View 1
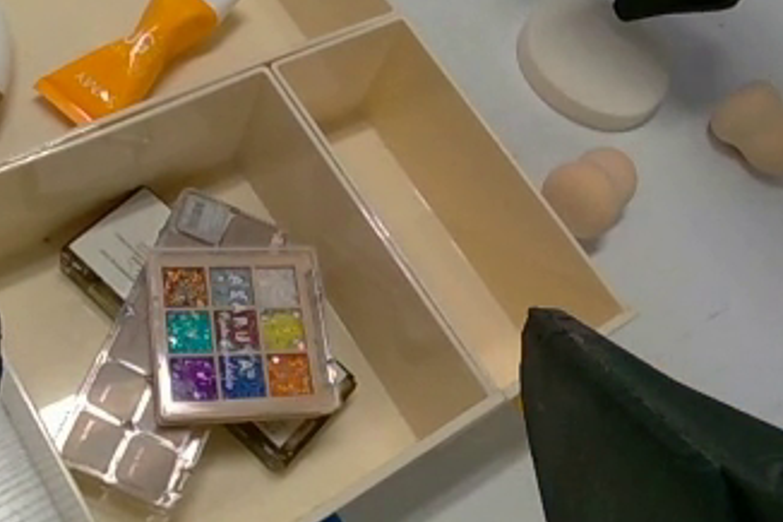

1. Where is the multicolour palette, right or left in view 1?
Left
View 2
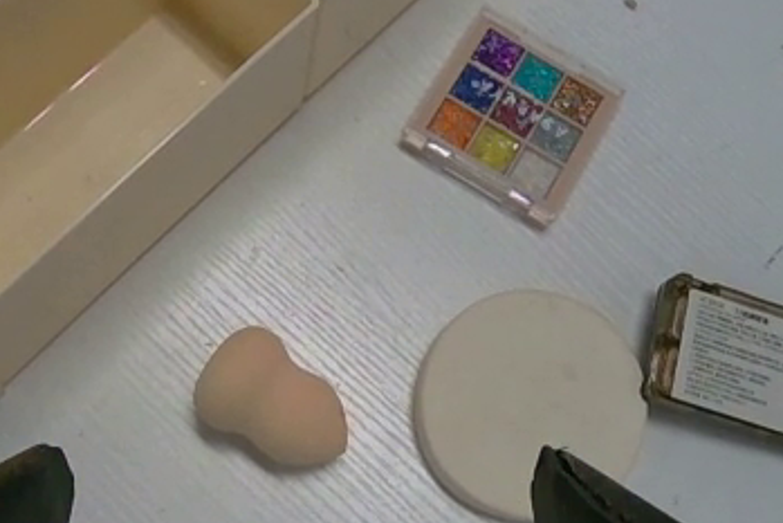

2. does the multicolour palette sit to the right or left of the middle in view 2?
Right
